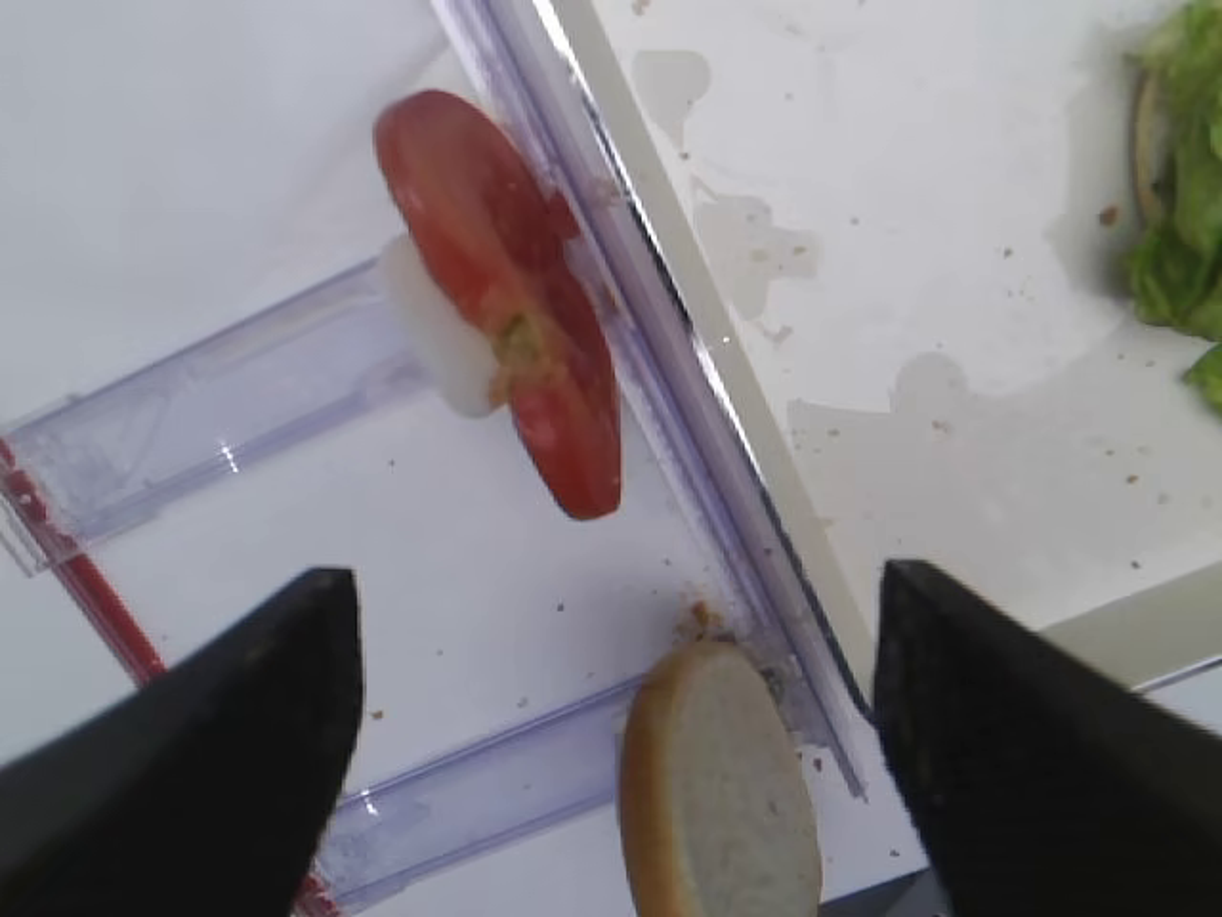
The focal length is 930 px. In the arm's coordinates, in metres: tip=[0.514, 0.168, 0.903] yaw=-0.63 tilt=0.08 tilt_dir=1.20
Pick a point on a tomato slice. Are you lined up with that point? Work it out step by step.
Tomato slice: at (489, 234)
Spot straight below the gripper: (622, 419)
Error right in the image ≈ -0.025 m
Error up in the image ≈ 0.043 m
Image right, in the arm's axes = (cos(yaw), sin(yaw)) = (cos(-0.63), sin(-0.63)) = (0.808, -0.589)
Image up, in the arm's axes = (-sin(yaw), cos(yaw)) = (0.589, 0.808)
Move = error right × image right + error up × image up = -0.025 × (0.808, -0.589) + 0.043 × (0.589, 0.808) = (0.005, 0.049) m
Goal = tip + move = (0.514, 0.168) + (0.005, 0.049) = (0.519, 0.217) m
Length of the move = √(0.005² + 0.049²) = 0.049 m
Lined up (within 0.02 m)? 0.049 ≥ 0.02, so no
